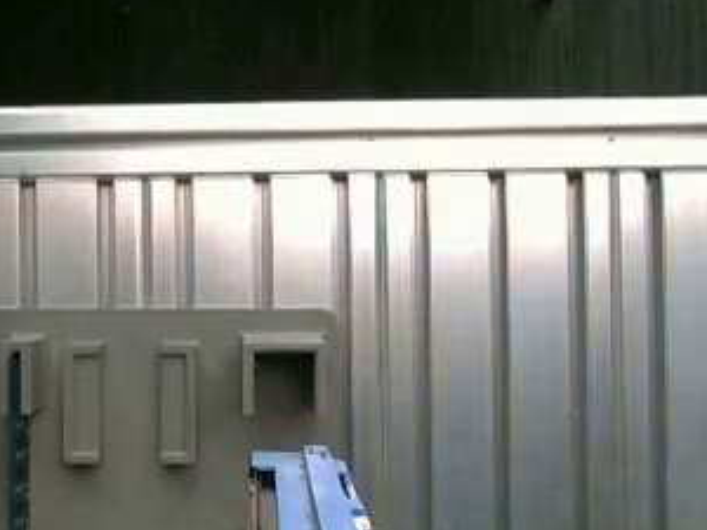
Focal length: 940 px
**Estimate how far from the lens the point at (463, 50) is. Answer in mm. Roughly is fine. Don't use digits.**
One thousand two hundred eighty-one millimetres.

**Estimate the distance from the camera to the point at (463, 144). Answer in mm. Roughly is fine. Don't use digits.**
Four hundred seventy-eight millimetres.

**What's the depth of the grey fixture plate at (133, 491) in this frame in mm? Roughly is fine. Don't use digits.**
Four hundred fifty millimetres.

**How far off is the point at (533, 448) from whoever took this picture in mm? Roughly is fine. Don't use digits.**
Four hundred seventy-nine millimetres.

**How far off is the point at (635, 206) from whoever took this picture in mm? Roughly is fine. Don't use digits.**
Four hundred eighty-five millimetres.

